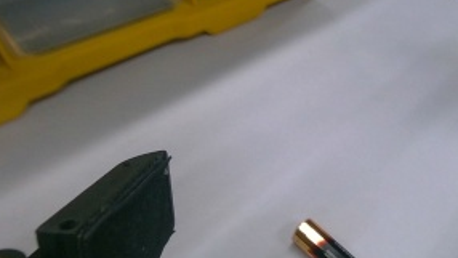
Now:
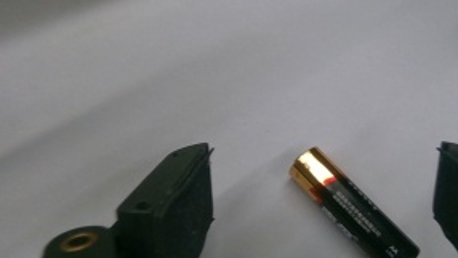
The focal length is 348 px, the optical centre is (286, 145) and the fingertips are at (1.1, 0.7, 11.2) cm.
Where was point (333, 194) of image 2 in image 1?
[324, 252]
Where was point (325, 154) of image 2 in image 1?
[317, 223]
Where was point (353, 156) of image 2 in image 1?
[340, 223]
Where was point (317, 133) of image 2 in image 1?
[311, 207]
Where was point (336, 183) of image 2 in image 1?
[326, 244]
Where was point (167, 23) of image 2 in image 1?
[191, 129]
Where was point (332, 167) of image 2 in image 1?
[322, 233]
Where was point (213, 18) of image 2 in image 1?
[225, 122]
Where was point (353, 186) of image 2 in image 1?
[338, 245]
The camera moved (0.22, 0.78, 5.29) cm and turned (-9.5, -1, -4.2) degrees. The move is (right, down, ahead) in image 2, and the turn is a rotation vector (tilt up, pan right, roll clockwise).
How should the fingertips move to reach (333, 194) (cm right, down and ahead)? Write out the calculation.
Same point in image 1: (324, 252)
Lens distortion: small
Corrected for the turn = (324, 252) rotated by (9.5, 1, 4.2) degrees = (323, 194)
Parallax in x = 323 - 333 = -10 px
Pixels from centre = 323 - 286 = 37 px
Depth = (focal length * move right - pixels from centre * move ahead) / parallax = (348 * 0.22 - 37 * 5.29) / (-10) = (76.56 - 195.73) / (-10) = -119.17 / (-10) = 11.9 cm
Right of the camera = (x - centre x) * depth / focal length = (333 - 286) * 11.9 / 348 = 1.6 cm
Down from the camera = (y - centre y) * depth / focal length = (194 - 145) * 11.9 / 348 = 1.7 cm
From the fingertips = (right, down, depth) - fingertips = (1.6, 1.7, 11.9) - (1.1, 0.7, 11.2) = (0.5, 1.0, 0.7) cm
Between the fingers? maybe
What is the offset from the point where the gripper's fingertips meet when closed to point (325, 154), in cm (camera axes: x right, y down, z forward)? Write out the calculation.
Same point in image 1: (317, 223)
Lens distortion: small, but the parallax is too slight for a reliable depth
Depth ≈ 13.5 cm
Right of the camera = (x - centre x) * depth / focal length = (325 - 286) * 13.5 / 348 = 1.5 cm
Down from the camera = (y - centre y) * depth / focal length = (154 - 145) * 13.5 / 348 = 0.3 cm
From the fingertips = (right, down, depth) - fingertips = (1.5, 0.3, 13.5) - (1.1, 0.7, 11.2) = (0.4, -0.4, 2.3) cm
Between the fingers? no
